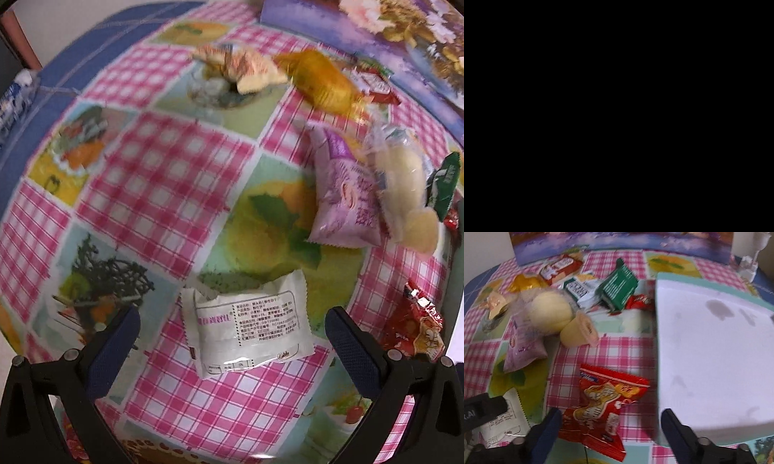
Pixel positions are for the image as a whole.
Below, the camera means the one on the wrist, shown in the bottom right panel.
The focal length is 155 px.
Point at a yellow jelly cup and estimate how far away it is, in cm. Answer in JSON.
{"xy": [579, 331], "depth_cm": 16.6}
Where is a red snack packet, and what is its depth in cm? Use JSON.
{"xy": [605, 409], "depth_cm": 11.5}
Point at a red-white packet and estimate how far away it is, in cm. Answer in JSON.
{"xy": [561, 268], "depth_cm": 24.3}
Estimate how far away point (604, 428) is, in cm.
11.5
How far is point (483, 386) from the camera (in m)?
0.19
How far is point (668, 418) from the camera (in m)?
0.09
